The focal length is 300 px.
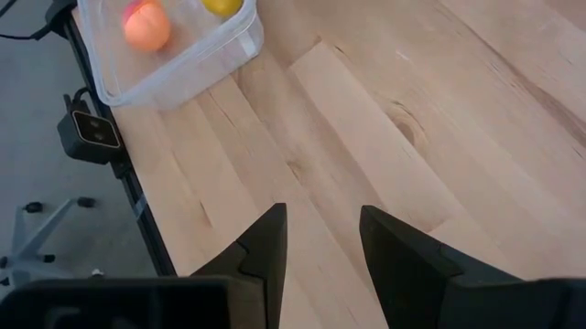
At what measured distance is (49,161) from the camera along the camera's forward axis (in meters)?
1.60

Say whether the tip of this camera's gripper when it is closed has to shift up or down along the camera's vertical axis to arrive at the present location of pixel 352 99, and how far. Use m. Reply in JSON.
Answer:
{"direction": "up", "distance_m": 0.078}

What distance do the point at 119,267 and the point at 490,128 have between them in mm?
1490

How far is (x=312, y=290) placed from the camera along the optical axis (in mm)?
239

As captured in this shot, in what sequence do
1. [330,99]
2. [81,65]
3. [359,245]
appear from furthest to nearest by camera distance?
1. [81,65]
2. [330,99]
3. [359,245]

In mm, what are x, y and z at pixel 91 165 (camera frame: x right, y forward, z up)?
(-1002, 1486, 10)

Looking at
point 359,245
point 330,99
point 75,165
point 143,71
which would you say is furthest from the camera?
point 75,165

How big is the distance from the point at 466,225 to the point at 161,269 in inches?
10.66

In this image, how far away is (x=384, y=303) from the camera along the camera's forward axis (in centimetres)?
8.7

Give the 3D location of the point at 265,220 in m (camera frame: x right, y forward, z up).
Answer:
(-0.008, 0.090, -0.016)

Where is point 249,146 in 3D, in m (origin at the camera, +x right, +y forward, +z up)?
(-0.039, 0.284, 0.020)

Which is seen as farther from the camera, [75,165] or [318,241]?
[75,165]

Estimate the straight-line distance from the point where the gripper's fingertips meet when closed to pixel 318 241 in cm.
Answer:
14.3

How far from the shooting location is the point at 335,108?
26.2cm

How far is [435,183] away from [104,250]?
5.002 feet

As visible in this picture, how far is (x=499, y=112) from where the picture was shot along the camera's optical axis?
218 millimetres

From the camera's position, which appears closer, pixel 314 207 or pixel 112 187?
pixel 314 207

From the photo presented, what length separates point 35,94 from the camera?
1.77 meters

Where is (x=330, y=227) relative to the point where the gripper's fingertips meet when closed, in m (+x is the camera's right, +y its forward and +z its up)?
(0.023, 0.135, -0.030)

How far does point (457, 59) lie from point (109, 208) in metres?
1.54

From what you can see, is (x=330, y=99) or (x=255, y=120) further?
(x=255, y=120)

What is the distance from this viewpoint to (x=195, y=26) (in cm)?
33.7

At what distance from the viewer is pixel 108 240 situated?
4.445ft

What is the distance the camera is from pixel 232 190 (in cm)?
28.1

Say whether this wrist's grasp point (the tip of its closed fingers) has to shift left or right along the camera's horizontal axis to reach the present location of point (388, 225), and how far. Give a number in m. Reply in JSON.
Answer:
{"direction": "right", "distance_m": 0.018}

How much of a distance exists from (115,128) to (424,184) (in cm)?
32.7

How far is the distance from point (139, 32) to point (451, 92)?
11.99 inches
